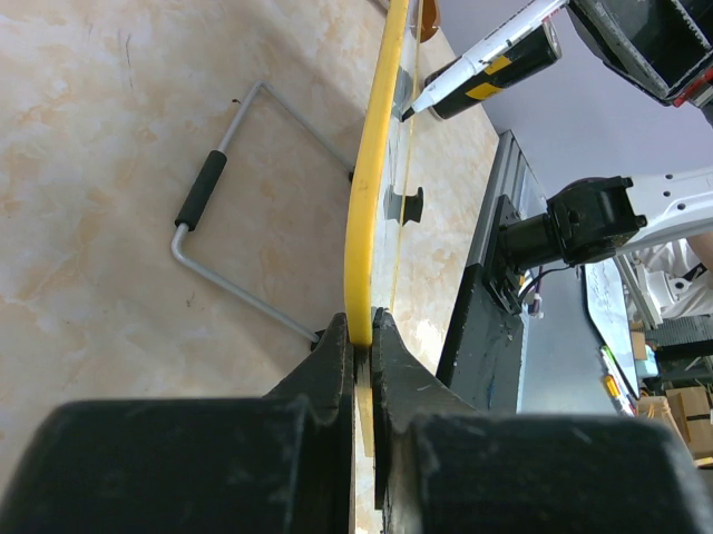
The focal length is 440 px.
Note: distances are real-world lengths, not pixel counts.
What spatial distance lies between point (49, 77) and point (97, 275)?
93 millimetres

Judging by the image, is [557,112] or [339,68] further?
[557,112]

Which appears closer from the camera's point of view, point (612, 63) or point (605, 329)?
point (612, 63)

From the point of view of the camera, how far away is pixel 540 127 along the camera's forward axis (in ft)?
2.479

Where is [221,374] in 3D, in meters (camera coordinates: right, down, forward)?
(-0.071, 0.053, 0.217)

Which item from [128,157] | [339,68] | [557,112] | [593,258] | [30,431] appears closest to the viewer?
[30,431]

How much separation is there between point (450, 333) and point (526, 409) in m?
0.155

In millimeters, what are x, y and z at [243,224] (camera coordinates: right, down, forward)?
(-70, -26, 255)

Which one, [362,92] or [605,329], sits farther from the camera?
[605,329]

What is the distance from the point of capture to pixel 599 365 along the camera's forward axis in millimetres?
805

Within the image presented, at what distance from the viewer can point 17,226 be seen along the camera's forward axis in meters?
0.167

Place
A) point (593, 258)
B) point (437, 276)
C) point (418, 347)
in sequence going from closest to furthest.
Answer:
point (418, 347) < point (437, 276) < point (593, 258)

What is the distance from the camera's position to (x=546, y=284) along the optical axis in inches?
27.13

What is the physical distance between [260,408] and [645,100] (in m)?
0.842

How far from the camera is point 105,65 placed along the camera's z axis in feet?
0.705

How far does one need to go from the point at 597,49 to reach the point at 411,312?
22.5cm

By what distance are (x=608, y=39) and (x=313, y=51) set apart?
241 mm

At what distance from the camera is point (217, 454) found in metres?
0.035

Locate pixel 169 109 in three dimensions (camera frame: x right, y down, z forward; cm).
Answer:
(-10.5, -8.7, 23.7)

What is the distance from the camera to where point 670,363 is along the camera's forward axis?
14.904 feet

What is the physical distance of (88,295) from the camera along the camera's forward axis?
0.180 m

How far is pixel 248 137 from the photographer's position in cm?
27.8

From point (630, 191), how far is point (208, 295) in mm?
445
